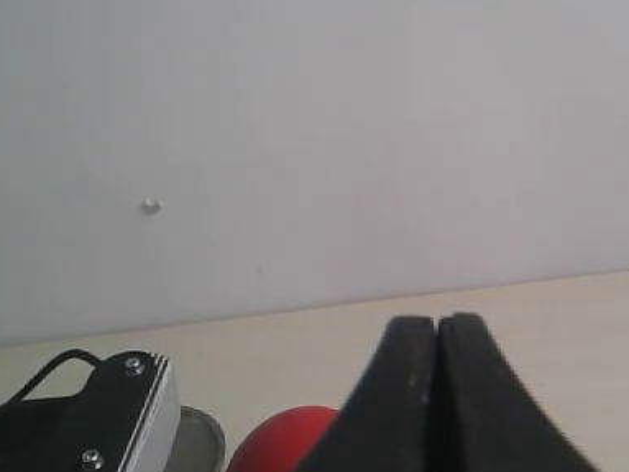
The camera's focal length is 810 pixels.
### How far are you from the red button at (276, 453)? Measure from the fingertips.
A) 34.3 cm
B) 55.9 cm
A)

